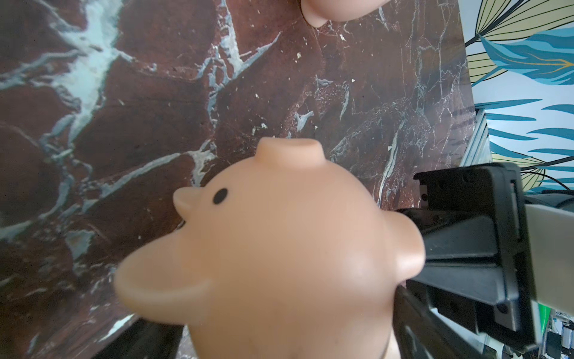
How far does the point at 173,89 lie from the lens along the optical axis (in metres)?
0.12

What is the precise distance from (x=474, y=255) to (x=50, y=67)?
0.23m

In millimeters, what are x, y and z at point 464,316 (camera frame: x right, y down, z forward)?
(124, 90, 140)

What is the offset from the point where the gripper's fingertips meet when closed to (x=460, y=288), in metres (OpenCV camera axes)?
(0.097, 0.007, 0.016)

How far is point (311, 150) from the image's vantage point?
8.3 centimetres

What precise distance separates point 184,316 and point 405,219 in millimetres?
97

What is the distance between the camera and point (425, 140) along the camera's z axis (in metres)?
0.33

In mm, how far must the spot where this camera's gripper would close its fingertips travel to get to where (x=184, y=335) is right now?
92

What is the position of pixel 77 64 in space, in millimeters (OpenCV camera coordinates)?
(-103, -53, 99)

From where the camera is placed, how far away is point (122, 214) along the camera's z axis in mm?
112

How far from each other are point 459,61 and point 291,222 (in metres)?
0.53

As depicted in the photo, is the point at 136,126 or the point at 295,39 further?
the point at 295,39

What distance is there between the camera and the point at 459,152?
0.43m

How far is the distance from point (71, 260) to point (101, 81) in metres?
0.09

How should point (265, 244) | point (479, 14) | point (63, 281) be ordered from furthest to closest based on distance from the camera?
point (479, 14), point (63, 281), point (265, 244)

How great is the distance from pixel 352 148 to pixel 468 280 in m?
0.14

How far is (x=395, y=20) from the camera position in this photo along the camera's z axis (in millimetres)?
263

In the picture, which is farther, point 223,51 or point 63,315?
point 223,51

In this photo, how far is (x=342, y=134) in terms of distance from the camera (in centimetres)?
21.4

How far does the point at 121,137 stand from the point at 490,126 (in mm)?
771

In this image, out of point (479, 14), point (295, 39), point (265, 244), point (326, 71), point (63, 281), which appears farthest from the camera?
point (479, 14)

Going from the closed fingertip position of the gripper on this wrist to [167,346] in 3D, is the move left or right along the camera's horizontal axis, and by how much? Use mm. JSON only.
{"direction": "left", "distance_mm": 48}

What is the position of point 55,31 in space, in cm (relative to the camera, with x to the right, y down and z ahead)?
(-10.9, -6.5, 9.5)

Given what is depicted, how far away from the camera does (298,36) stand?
175 mm

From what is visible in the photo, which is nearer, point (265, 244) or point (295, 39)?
point (265, 244)

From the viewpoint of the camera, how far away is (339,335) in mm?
67

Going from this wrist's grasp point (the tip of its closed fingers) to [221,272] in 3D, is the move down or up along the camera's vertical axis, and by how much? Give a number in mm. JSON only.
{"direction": "up", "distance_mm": 22}
